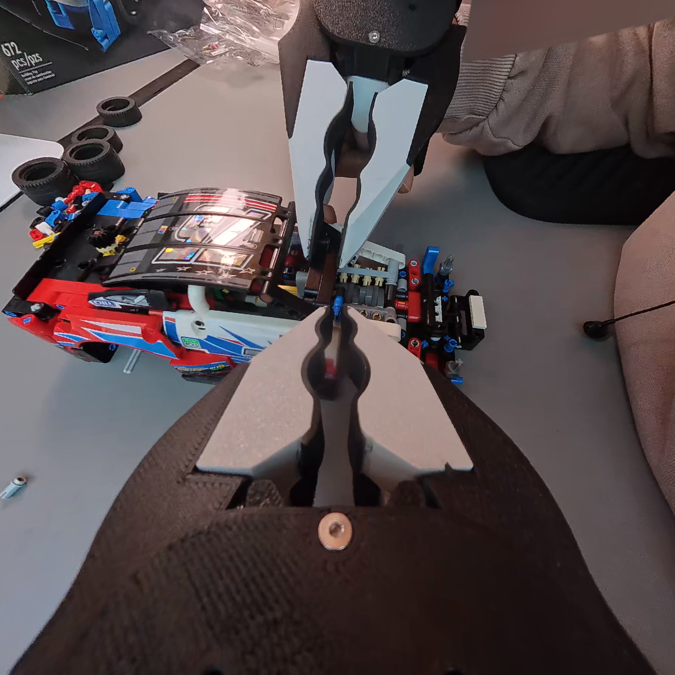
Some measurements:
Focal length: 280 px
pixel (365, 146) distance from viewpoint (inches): 7.8
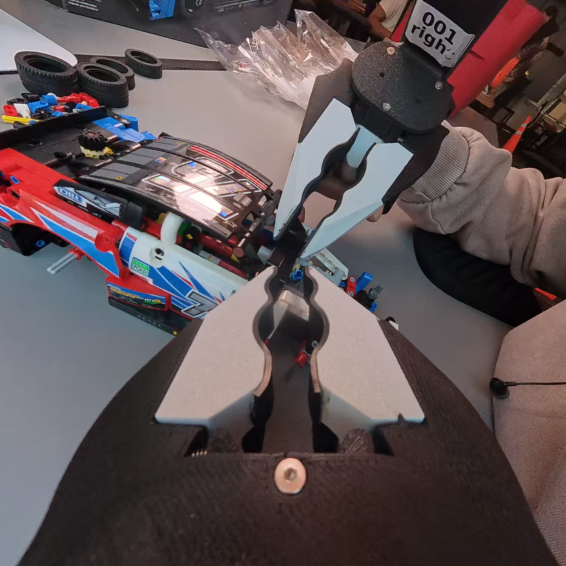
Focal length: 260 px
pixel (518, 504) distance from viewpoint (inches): 1.8
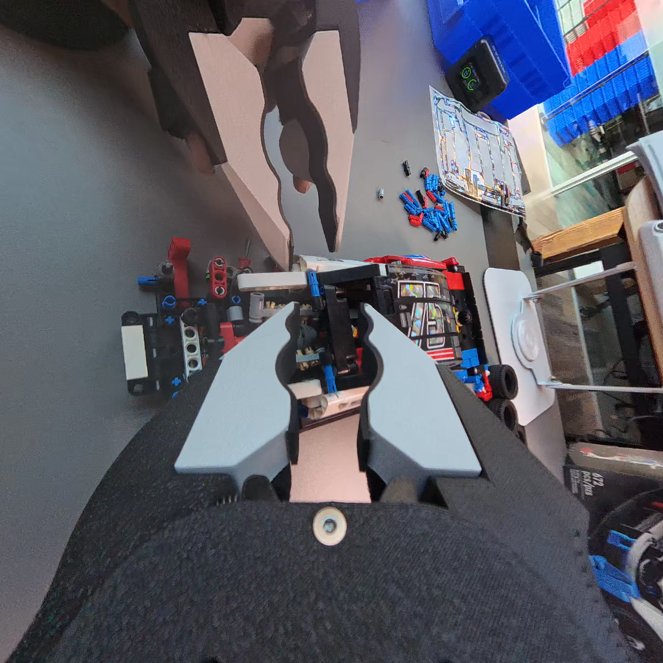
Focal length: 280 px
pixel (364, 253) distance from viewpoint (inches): 10.3
